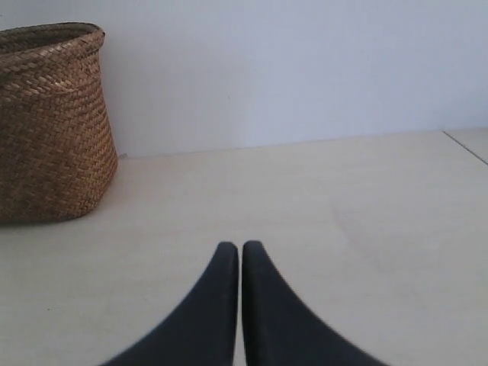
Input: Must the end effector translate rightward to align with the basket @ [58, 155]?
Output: no
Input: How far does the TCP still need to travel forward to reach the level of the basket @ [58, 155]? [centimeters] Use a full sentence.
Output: The forward offset of the basket @ [58, 155] from the gripper's fingertips along the gripper's axis is 36 cm.
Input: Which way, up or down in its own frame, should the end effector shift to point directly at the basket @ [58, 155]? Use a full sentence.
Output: In gripper coordinates, the vertical direction toward the basket @ [58, 155] is down.
